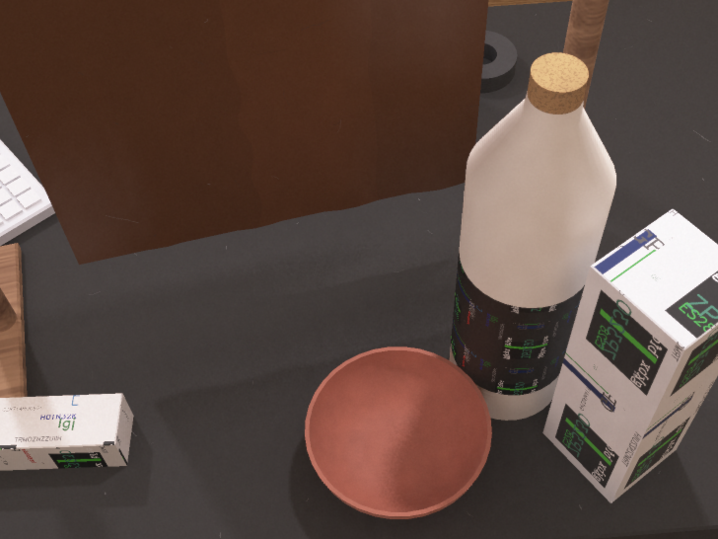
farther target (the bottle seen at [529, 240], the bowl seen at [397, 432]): The bowl.
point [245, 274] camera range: 80.3 centimeters.
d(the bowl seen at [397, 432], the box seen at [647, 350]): 23.5 centimeters.
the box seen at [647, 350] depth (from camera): 52.9 centimeters.
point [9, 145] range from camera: 90.3 centimeters.
